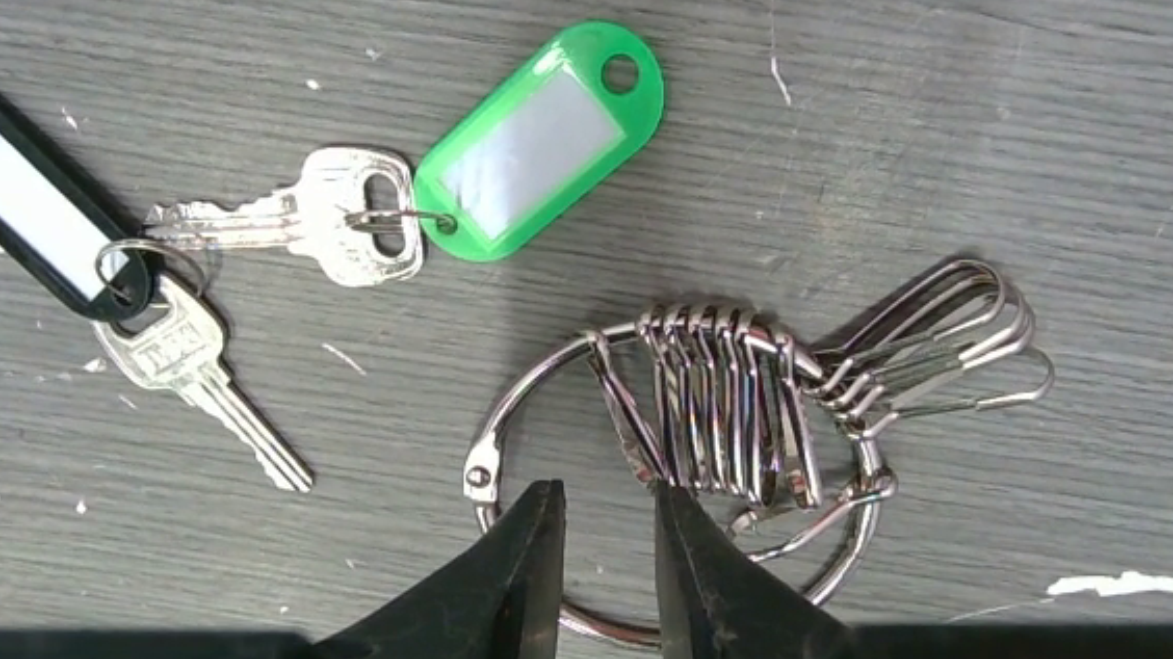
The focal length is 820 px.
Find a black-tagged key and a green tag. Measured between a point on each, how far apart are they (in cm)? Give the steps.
Black-tagged key: pixel (32, 200), depth ≈ 14.4 cm
Green tag: pixel (558, 127), depth ≈ 13.4 cm
Difference in the image plane ≈ 9.5 cm
Depth difference = 14.4 - 13.4 = 1.0 cm
Straight-line distance = sqrt(difference in the image plane^2 + depth difference^2) = sqrt(9.5^2 + 1.0^2) = 9.6 cm
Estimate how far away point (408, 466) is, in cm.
17.1
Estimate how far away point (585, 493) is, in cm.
17.1
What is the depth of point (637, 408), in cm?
15.8
